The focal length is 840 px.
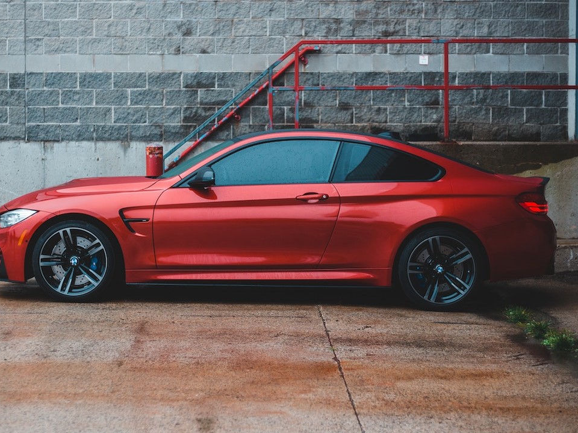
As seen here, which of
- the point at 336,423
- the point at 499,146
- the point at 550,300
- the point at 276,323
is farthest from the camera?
the point at 499,146

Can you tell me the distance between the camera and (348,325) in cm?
655

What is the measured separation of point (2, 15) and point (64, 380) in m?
7.67

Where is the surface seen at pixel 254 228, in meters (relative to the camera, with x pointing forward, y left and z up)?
(7.03, 0.28, -0.10)

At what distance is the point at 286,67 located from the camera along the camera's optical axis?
11.2 metres

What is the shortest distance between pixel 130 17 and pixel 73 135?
1745mm

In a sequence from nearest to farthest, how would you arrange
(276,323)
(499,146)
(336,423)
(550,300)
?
(336,423) → (276,323) → (550,300) → (499,146)

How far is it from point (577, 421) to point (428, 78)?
7.42m

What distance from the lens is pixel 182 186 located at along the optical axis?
7.16m

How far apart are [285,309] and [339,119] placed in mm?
4556

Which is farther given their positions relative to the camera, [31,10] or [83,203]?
[31,10]

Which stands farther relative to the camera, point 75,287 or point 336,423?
point 75,287

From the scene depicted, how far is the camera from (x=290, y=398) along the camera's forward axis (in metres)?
4.69

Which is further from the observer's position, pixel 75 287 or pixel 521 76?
pixel 521 76

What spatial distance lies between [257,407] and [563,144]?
6.81 meters

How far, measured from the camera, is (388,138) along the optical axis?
7.48 metres

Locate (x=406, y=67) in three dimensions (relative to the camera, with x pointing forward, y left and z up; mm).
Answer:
(11262, -1559, 1976)

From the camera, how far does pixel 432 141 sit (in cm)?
1049

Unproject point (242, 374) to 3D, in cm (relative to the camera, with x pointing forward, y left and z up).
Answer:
(512, 28, -96)

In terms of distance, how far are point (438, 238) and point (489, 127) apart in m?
4.58

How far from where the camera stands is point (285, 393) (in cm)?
478

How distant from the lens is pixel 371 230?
7054 millimetres

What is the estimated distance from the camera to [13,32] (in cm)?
1119
